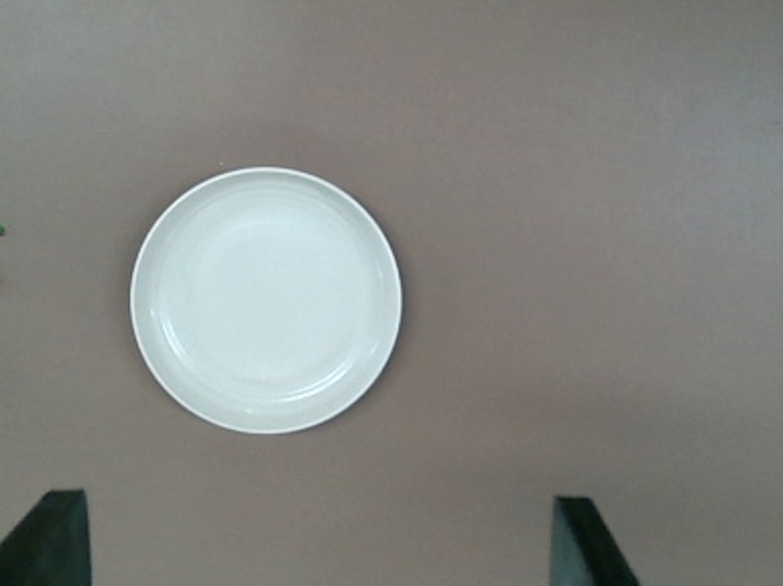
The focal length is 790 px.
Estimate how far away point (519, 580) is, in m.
0.63
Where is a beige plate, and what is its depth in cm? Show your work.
Pixel: (265, 302)
Endpoints: (131, 301), (403, 301)
Span in the image = 403 - 131 = 272 px
Actual span ≈ 20.1 cm
Depth = focal length · actual span / span in the image = 790 · 20.1 / 272 = 58.4 cm
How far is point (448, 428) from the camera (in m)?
0.62
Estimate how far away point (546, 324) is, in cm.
61.7
